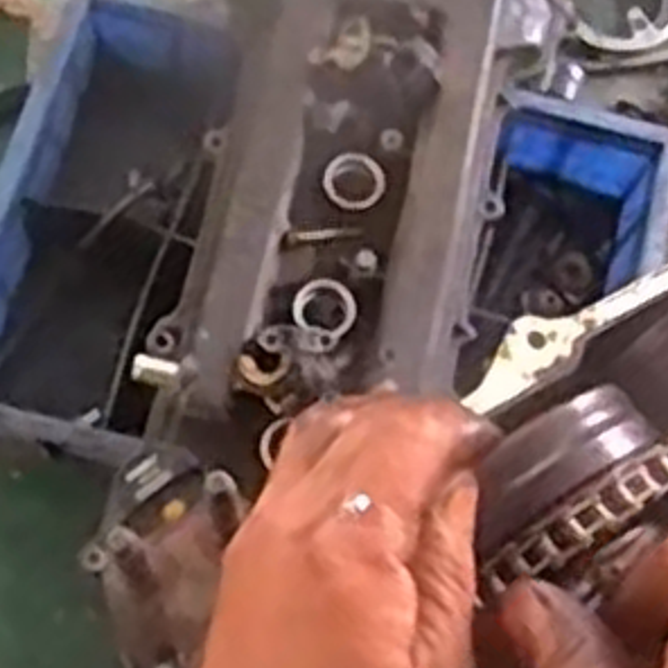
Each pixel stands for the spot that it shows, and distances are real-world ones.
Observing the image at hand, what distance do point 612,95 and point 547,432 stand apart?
0.757 meters

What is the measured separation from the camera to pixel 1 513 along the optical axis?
3.089ft

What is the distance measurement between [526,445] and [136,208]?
23.08 inches

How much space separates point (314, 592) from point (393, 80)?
573 millimetres

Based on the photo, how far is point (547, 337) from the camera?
1.442 feet

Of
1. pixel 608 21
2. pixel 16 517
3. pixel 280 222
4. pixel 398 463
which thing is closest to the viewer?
pixel 398 463

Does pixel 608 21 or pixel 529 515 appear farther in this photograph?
pixel 608 21

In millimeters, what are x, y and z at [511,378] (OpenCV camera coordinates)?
(54, 13, 432)

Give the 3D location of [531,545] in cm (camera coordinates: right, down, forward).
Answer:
(5.0, 5.3, 36.3)

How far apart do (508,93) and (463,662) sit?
640 millimetres

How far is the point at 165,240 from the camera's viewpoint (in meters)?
0.919

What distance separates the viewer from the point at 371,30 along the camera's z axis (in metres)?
0.878

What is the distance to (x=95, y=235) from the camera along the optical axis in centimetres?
92.7

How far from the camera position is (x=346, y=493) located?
1.145ft

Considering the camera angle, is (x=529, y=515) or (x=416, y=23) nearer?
(x=529, y=515)

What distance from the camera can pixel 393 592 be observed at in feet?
1.104

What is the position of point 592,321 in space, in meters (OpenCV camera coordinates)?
(0.082, -0.004, 0.448)

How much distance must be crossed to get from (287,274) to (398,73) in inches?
5.57

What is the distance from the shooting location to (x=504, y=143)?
0.943 metres

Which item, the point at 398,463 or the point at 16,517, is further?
the point at 16,517

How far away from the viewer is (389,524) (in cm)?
34.2

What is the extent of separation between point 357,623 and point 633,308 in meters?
0.169

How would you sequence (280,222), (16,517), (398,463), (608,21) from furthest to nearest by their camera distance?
(608,21) → (16,517) → (280,222) → (398,463)
